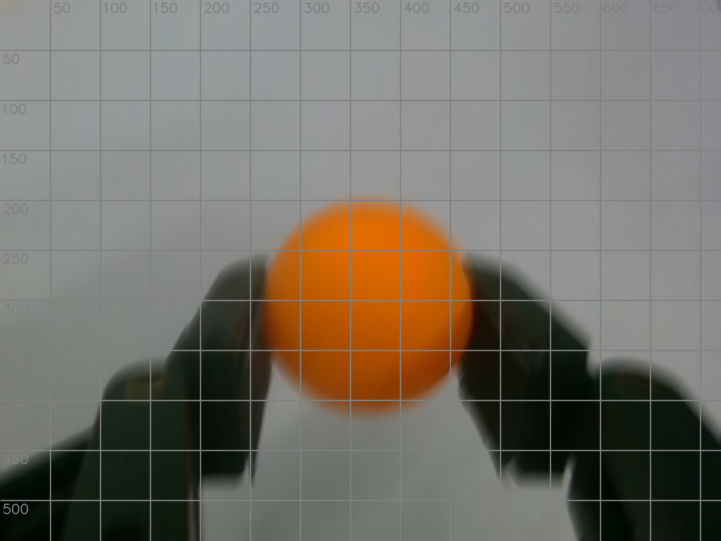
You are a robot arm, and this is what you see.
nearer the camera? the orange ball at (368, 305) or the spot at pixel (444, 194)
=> The orange ball at (368, 305).
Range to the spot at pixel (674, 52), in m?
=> 0.376 meters.
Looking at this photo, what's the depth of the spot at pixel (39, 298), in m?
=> 0.171 meters.
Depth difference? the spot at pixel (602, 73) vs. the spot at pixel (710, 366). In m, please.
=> 0.099 meters.
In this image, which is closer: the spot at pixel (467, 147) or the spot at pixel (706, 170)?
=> The spot at pixel (467, 147).
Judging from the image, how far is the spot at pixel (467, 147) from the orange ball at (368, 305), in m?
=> 0.221 meters.
